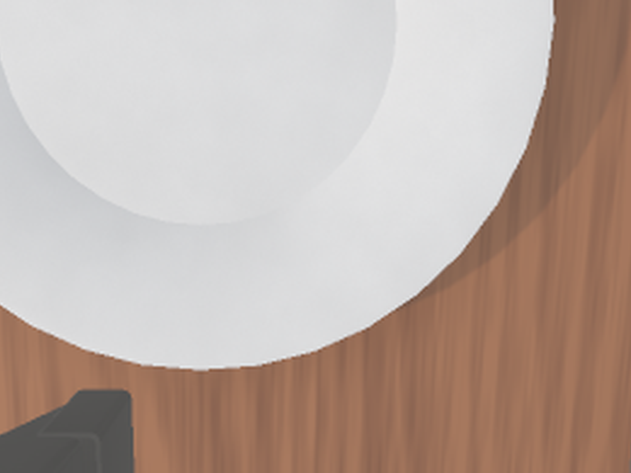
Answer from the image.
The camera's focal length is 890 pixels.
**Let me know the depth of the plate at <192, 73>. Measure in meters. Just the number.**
0.314

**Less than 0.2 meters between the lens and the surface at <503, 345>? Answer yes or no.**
No.

